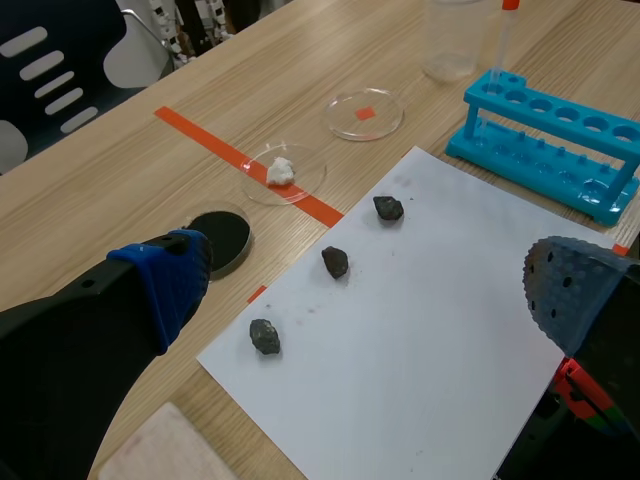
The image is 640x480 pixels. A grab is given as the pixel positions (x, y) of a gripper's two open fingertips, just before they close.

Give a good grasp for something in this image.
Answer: [[361, 231], [413, 193]]

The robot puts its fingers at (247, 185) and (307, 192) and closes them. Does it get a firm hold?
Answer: No

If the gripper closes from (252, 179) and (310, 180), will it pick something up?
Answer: Yes

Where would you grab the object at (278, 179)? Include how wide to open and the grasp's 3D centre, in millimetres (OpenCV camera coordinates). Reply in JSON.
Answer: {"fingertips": [[261, 169], [306, 181]], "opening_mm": 55, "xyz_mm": [-43, -76, 415]}

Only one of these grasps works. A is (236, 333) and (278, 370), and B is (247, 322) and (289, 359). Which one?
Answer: B

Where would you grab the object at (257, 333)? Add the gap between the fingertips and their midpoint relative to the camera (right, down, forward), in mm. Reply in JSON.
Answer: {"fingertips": [[241, 341], [293, 335]], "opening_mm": 42, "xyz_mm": [-44, 71, 308]}

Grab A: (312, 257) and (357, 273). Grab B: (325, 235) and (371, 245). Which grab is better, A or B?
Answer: A

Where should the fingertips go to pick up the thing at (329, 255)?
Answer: [[314, 272], [358, 256]]

